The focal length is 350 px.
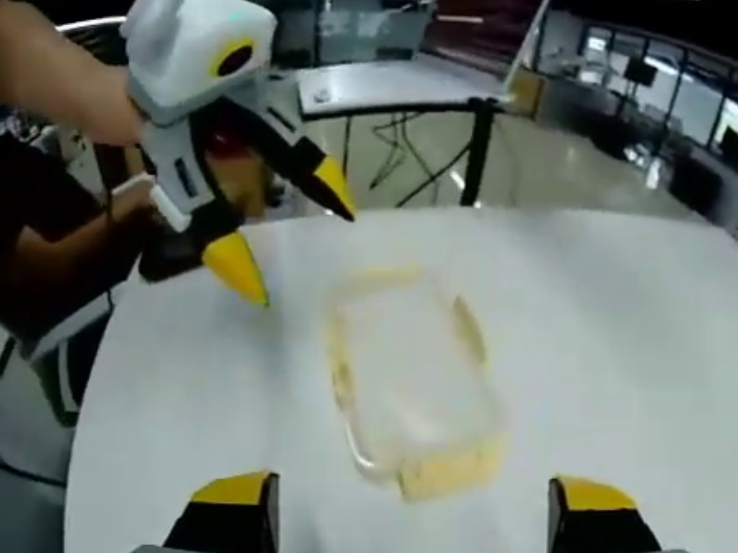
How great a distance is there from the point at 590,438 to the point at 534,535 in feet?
0.29

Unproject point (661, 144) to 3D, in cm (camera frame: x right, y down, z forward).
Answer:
(344.2, -180.6, 295.3)

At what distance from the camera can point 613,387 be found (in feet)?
0.74

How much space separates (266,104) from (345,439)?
22.6 centimetres

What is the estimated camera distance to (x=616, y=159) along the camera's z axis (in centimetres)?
343.3

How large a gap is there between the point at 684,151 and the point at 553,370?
4.66 m

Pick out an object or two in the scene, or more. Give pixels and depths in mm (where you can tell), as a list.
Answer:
- container [410, 362]: 254 mm
- screen [484, 7]
- yellow latch [454, 466]: 189 mm
- table [212, 403]: 225 mm

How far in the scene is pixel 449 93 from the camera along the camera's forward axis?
383 millimetres

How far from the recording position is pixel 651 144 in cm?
305.2

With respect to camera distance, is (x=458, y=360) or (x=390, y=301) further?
(x=390, y=301)

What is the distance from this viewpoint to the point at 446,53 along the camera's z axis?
19.34 inches

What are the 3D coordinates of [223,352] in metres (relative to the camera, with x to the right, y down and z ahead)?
(-0.118, 0.057, 0.261)

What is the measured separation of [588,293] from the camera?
31.9cm

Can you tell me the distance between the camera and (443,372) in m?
0.25

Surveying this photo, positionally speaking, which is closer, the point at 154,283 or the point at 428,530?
the point at 428,530

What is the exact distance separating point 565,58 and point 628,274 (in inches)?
196.44

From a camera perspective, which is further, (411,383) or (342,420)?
(411,383)

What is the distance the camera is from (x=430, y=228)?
0.40 meters
